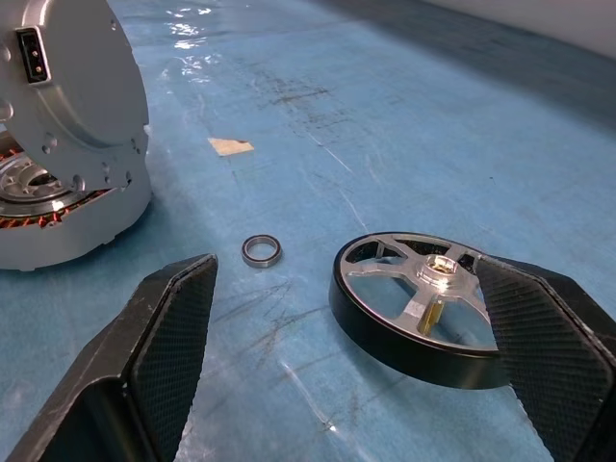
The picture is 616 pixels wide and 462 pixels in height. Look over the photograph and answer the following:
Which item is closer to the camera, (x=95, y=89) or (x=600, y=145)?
(x=95, y=89)

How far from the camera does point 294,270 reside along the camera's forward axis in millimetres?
192

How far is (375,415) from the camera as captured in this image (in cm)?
14.1

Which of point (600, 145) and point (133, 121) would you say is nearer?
point (133, 121)

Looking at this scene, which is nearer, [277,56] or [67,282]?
[67,282]

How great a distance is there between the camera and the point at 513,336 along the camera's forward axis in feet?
0.274

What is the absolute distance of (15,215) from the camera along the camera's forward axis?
16.5 centimetres

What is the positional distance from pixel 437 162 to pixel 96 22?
219mm

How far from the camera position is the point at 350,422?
0.139 meters

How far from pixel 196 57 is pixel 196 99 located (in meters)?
0.110

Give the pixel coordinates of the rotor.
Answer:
[423,308]

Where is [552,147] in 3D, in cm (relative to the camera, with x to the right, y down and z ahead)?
(19.5, -6.6, 29.2)

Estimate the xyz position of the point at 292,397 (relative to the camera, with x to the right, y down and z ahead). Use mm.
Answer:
(-4, 65, 146)

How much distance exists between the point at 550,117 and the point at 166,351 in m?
0.378

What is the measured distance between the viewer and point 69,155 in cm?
15.3

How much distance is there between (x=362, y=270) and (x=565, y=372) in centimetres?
9.6

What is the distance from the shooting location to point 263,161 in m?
0.260

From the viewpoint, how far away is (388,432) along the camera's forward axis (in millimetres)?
136
